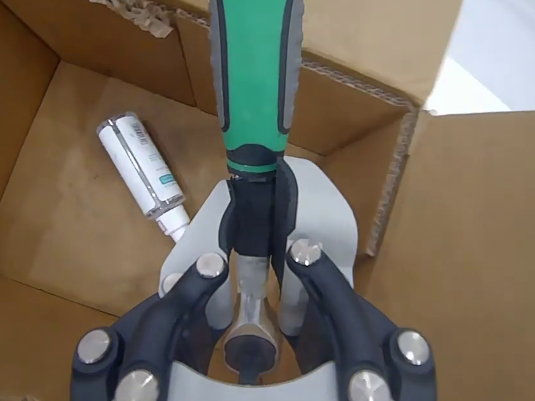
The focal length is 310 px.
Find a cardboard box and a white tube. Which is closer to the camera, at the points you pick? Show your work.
Cardboard box: at (52, 3), depth ~ 20.1 cm
White tube: at (138, 161), depth ~ 27.4 cm
Comparison: 20.1 < 27.4
Closer to the camera: cardboard box
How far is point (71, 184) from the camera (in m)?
0.30
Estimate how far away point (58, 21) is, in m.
0.23
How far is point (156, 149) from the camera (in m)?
0.29
